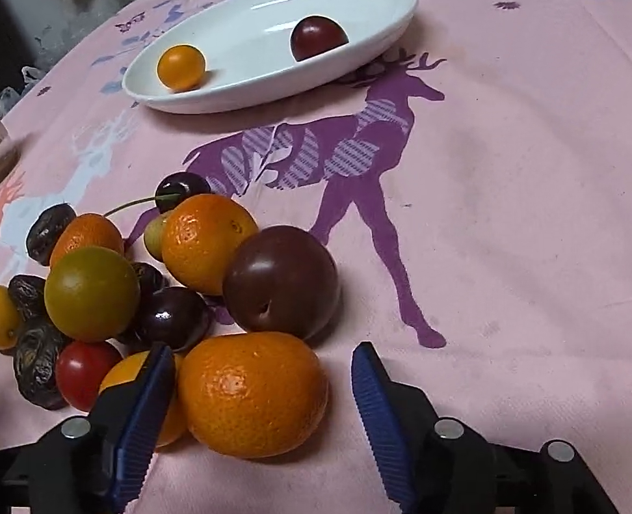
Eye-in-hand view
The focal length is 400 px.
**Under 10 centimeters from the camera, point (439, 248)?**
no

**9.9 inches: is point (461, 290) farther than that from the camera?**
no

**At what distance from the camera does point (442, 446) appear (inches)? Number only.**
2.9

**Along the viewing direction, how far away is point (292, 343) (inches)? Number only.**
4.3

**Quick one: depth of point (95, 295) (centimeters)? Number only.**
12.5

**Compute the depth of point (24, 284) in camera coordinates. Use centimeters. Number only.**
16.4

